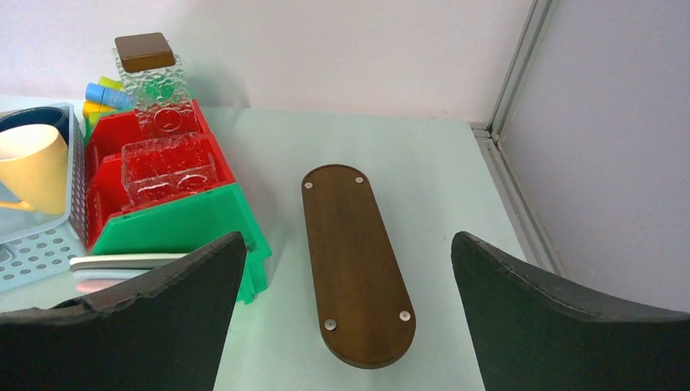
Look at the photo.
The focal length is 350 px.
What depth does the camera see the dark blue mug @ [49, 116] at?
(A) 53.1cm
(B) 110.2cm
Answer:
A
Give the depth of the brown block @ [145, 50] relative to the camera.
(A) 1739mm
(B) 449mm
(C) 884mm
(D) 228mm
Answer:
B
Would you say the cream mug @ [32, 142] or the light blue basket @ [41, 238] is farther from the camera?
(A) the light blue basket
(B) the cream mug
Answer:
B
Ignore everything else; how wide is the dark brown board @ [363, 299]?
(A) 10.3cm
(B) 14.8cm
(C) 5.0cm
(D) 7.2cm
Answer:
A
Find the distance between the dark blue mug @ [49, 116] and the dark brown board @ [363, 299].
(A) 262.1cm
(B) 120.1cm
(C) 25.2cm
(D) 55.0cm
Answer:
D
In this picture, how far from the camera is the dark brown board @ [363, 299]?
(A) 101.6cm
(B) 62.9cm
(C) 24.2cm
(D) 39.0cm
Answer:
D
